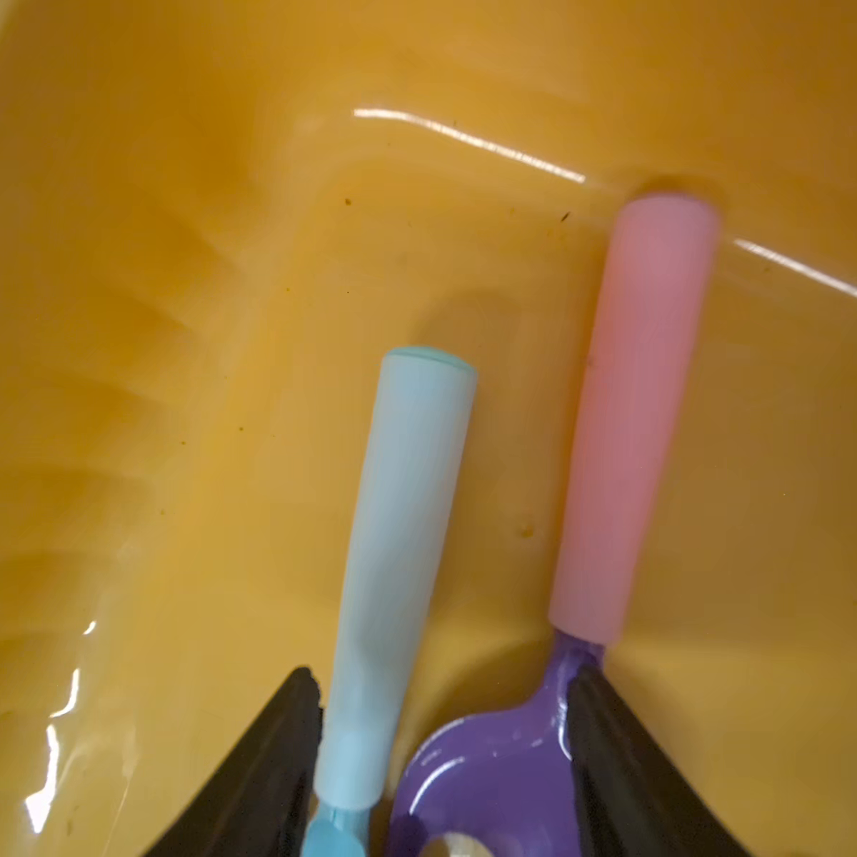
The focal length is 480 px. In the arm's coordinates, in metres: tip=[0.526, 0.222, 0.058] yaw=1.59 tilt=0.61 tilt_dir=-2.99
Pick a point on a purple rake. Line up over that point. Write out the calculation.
Purple rake: at (628, 445)
Spot straight below the gripper: (461, 647)
Offset right in the picture ≈ 0.038 m
Offset up in the picture ≈ 0.047 m
Picture right, in the arm's axes = (cos(yaw), sin(yaw)) = (cos(1.59), sin(1.59)) = (-0.019, 1.000)
Picture up, in the arm's axes = (-sin(yaw), cos(yaw)) = (-1.000, -0.019)
Move = offset right × picture right + offset up × picture up = 0.038 × (-0.019, 1.000) + 0.047 × (-1.000, -0.019) = (-0.048, 0.037) m
Target = tip + move = (0.526, 0.222) + (-0.048, 0.037) = (0.478, 0.259) m
Length of the move = √((-0.048)² + 0.037²) = 0.061 m
Lined up before moving (within 0.02 m)? 0.061 ≥ 0.02, so no
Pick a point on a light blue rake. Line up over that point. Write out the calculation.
Light blue rake: at (406, 557)
Spot straight below the gripper: (461, 647)
Offset right in the picture ≈ -0.012 m
Offset up in the picture ≈ 0.023 m
Picture right, in the arm's axes = (cos(yaw), sin(yaw)) = (cos(1.59), sin(1.59)) = (-0.019, 1.000)
Picture up, in the arm's axes = (-sin(yaw), cos(yaw)) = (-1.000, -0.019)
Move = offset right × picture right + offset up × picture up = -0.012 × (-0.019, 1.000) + 0.023 × (-1.000, -0.019) = (-0.023, -0.012) m
Target = tip + move = (0.526, 0.222) + (-0.023, -0.012) = (0.503, 0.210) m
Length of the move = √((-0.023)² + (-0.012)²) = 0.026 m
Lined up before moving (within 0.02 m)? 0.026 ≥ 0.02, so no
